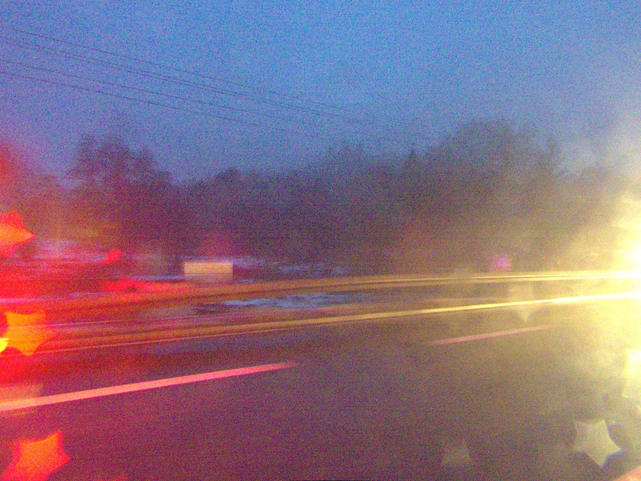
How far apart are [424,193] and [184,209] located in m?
47.0

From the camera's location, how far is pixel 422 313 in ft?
31.1

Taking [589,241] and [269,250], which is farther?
[269,250]

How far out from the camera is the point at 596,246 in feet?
86.4

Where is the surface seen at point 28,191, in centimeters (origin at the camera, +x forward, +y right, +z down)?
(6550, -4695, -750)

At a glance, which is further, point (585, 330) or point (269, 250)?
point (269, 250)

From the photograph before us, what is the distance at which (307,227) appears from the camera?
72.5 m

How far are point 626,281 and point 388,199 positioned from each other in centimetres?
3942

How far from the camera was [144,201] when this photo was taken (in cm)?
7792

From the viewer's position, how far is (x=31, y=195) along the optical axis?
6448 centimetres

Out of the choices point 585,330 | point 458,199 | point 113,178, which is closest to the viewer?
point 585,330

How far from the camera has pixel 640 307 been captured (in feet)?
32.7

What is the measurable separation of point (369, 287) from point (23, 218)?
7596 centimetres

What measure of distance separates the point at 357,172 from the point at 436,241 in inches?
1240

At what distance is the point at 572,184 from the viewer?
62022mm

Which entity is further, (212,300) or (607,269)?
(607,269)

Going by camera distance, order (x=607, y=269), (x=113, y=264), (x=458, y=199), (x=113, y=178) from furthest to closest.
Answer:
(x=113, y=178), (x=113, y=264), (x=458, y=199), (x=607, y=269)

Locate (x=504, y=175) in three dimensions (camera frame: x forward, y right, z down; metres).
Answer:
(55.21, 26.26, -8.90)

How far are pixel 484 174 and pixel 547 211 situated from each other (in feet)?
101

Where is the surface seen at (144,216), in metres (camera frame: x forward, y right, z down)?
(77.20, -33.81, -4.47)

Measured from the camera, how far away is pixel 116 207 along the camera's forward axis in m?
78.2

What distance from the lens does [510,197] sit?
6450 cm

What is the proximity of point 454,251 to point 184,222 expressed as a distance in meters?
63.0
